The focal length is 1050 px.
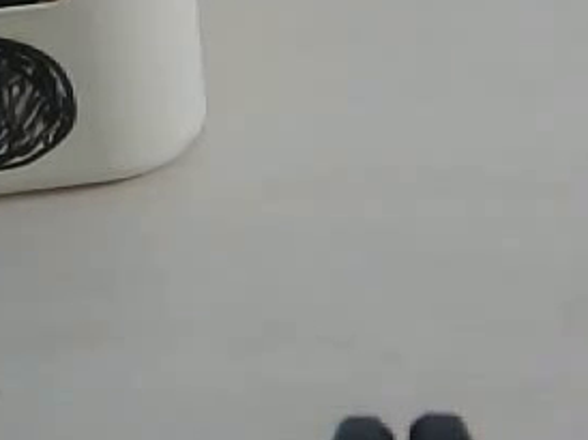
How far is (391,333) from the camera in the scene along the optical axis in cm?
39.3

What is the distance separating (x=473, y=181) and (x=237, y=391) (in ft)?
0.514

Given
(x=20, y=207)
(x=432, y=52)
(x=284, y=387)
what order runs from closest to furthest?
1. (x=284, y=387)
2. (x=20, y=207)
3. (x=432, y=52)

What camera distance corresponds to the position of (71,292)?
1.422 feet

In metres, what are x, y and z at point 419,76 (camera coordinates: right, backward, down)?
(0.066, -0.556, -0.076)

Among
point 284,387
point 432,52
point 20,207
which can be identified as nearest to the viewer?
point 284,387

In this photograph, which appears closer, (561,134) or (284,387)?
(284,387)

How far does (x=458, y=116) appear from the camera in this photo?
1.698ft

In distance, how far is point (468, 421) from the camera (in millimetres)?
353

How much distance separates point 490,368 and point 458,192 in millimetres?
112

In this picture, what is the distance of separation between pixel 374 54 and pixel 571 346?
0.824 ft

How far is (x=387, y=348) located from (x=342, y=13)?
291 millimetres

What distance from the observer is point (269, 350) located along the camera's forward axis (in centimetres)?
39.3

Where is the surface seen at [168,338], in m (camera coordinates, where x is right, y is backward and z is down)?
(-0.046, -0.404, 0.044)

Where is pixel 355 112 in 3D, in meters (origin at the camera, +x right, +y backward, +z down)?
(0.031, -0.530, -0.054)

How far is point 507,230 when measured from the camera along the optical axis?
1.435ft

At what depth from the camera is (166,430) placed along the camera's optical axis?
1.200 feet

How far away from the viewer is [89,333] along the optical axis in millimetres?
411

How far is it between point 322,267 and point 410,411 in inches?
3.47

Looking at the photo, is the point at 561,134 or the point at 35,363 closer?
the point at 35,363

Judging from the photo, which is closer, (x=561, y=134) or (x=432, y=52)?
(x=561, y=134)

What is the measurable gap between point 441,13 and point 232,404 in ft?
1.060

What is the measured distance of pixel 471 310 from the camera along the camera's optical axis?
1.307ft
